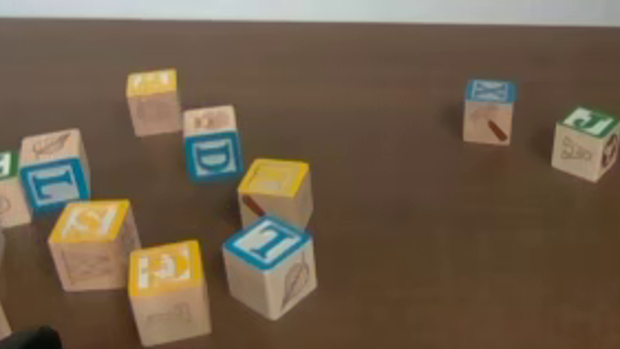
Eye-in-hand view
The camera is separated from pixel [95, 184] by 0.449 m.
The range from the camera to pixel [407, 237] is 0.384 m.
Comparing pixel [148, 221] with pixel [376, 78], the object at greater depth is pixel [376, 78].
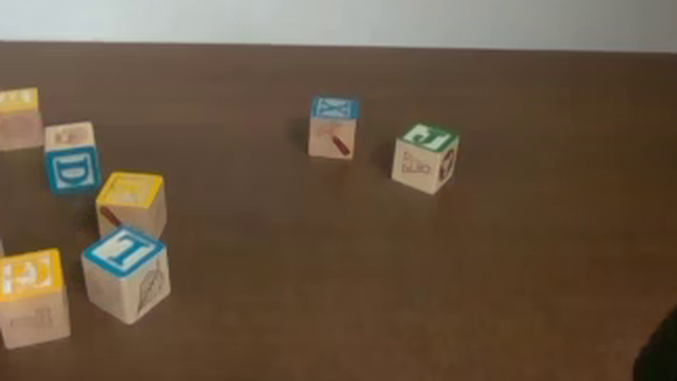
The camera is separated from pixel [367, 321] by 0.345 m.
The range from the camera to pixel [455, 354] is 0.333 m.
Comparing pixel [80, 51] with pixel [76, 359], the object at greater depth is pixel [80, 51].
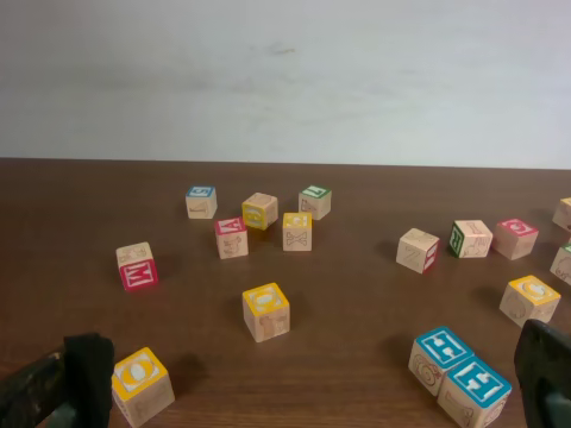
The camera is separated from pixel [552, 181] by 0.573 m.
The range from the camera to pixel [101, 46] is 0.570 m.
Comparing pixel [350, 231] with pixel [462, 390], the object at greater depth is pixel [350, 231].
